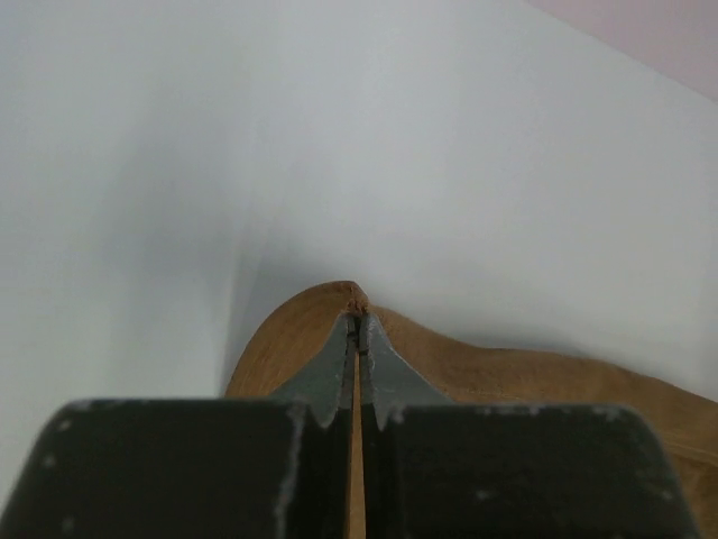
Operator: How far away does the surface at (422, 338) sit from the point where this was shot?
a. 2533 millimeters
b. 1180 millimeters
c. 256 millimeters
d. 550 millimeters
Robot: c
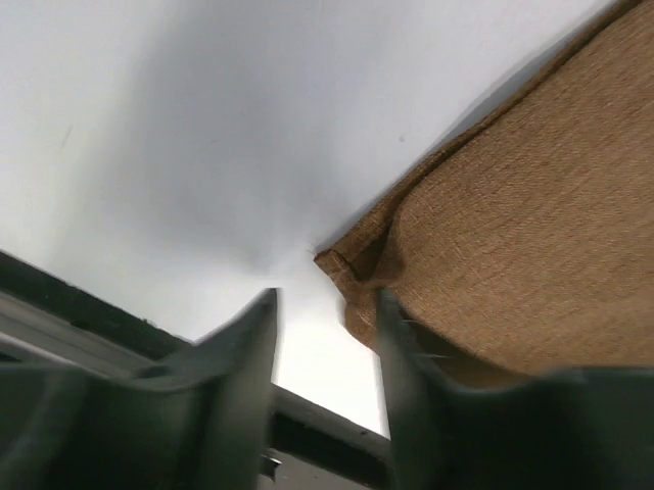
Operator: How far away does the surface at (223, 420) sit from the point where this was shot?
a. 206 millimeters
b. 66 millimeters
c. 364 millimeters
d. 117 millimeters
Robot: b
